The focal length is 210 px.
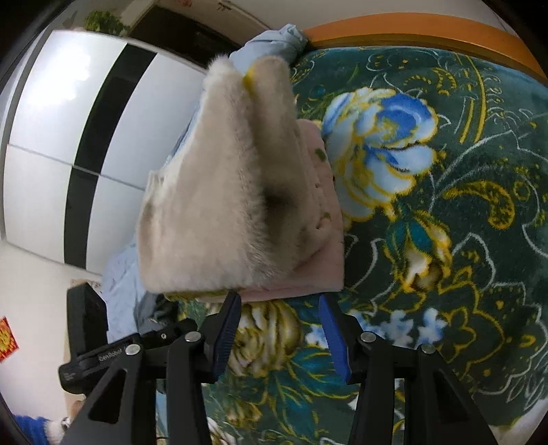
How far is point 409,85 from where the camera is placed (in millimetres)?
159

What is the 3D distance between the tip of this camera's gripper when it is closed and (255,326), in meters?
0.171

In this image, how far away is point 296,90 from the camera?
12.60 inches

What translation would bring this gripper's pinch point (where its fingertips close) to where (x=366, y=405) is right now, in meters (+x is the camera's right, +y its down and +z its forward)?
(0.027, 0.017, -0.083)

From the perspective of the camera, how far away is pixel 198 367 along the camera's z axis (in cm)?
6.6

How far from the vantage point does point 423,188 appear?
5.63 inches

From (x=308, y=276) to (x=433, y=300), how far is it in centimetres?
10.5

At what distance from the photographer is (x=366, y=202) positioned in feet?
0.604

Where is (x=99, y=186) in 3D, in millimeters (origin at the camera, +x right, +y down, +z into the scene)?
(-1219, -355, 1036)

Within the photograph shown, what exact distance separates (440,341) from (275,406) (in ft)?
0.710

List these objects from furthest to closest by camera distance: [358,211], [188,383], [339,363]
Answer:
[358,211] > [339,363] > [188,383]

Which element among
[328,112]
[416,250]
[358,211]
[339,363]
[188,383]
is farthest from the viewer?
[328,112]

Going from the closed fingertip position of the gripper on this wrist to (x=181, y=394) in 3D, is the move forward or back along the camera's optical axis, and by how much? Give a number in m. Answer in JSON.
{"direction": "back", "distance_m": 0.081}

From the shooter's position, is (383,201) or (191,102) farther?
(191,102)

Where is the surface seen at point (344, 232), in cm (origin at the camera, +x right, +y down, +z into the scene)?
(6.5, -0.5, 19.5)

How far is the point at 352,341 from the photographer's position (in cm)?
7.9

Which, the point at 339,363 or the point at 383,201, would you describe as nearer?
the point at 339,363

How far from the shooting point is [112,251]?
4.360 feet

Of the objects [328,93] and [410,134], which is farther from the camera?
[328,93]

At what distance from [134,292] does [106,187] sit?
2.586ft

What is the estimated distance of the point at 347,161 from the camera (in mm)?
211

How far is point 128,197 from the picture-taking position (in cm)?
119.2

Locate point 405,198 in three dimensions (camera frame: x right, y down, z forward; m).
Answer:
(0.111, -0.034, 0.156)

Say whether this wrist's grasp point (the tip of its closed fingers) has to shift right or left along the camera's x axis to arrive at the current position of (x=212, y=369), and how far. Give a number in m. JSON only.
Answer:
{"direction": "left", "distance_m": 0.026}

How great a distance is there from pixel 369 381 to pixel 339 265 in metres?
0.123

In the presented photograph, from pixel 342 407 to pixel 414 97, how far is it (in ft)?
1.104

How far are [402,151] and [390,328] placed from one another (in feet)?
0.521
